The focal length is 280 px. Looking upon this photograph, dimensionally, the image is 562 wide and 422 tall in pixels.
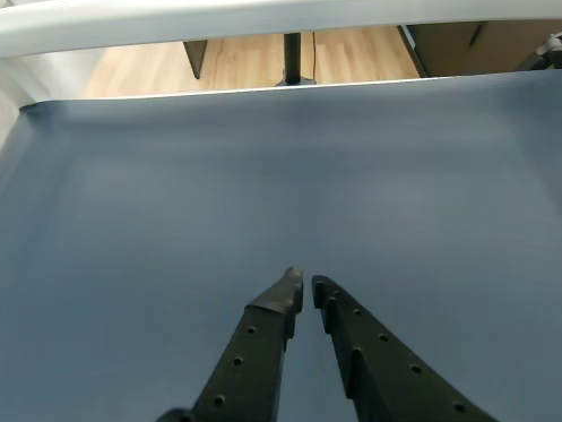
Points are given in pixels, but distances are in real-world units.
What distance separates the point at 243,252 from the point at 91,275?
0.427 ft

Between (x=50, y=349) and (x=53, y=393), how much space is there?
30 mm

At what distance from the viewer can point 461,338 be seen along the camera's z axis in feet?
0.66

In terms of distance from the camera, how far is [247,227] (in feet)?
0.80

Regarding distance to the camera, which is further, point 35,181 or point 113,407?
point 35,181

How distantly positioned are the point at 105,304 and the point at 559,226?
0.37 metres

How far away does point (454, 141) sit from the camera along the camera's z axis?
27.7cm

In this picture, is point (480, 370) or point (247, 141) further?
point (247, 141)

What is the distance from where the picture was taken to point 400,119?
29.2 cm

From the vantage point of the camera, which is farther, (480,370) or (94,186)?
(94,186)

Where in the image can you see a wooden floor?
(248, 59)

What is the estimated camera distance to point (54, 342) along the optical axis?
20.5cm

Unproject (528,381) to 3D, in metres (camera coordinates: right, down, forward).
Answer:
(0.157, 0.108, 0.191)

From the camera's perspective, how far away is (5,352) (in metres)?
0.20

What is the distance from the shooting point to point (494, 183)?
255mm

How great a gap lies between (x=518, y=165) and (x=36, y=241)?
0.44 m

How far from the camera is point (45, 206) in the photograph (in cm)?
25.9

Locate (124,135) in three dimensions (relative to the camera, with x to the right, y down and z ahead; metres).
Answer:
(-0.176, -0.085, 0.298)
